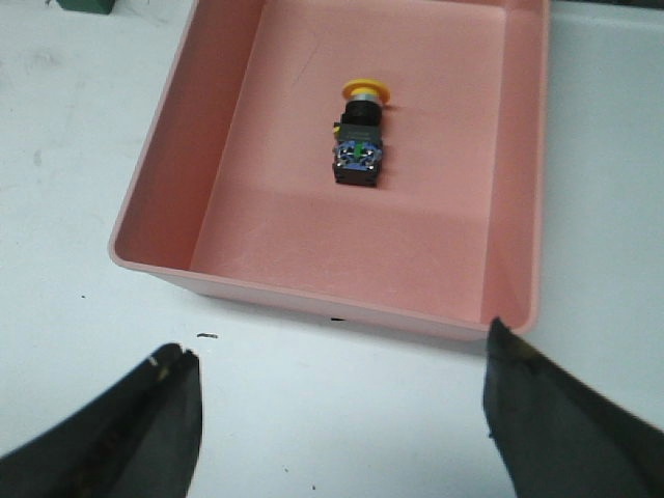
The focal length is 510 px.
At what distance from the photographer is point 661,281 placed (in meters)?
0.365

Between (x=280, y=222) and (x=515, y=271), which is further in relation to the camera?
(x=280, y=222)

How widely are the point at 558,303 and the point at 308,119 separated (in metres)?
0.238

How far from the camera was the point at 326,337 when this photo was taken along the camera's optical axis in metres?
0.366

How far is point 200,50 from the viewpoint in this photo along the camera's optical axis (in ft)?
1.175

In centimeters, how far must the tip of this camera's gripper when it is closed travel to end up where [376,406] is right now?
24.9

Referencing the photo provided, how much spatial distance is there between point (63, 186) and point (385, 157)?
0.263 m

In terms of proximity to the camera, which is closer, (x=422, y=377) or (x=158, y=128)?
(x=158, y=128)

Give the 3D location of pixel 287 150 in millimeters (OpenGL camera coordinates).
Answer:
(-33, 70, -415)

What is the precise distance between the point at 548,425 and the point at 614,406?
0.035ft

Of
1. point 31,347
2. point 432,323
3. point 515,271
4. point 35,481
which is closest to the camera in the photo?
point 35,481

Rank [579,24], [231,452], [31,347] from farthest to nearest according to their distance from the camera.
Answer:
[579,24] > [31,347] > [231,452]

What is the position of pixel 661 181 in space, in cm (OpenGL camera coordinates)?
(25.2, 4.2, -39.0)

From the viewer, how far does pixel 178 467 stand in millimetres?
103

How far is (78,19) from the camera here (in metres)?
0.480

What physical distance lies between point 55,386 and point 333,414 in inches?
7.85

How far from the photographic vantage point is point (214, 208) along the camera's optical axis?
1.314 feet

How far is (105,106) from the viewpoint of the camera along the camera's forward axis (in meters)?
0.445

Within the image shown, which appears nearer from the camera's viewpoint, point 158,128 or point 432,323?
point 432,323

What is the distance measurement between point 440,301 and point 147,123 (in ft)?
0.925

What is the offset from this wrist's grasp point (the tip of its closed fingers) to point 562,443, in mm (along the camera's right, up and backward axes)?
(33, 0, 37)

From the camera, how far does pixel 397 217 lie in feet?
1.280

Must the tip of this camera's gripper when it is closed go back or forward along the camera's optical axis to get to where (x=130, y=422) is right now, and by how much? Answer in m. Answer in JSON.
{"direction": "back", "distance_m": 0.034}

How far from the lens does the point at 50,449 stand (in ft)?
0.240

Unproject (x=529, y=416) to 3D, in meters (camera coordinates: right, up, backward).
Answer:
(0.036, -0.032, -0.092)

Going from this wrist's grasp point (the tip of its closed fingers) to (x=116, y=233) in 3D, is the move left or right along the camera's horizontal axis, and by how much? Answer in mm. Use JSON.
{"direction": "left", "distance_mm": 123}
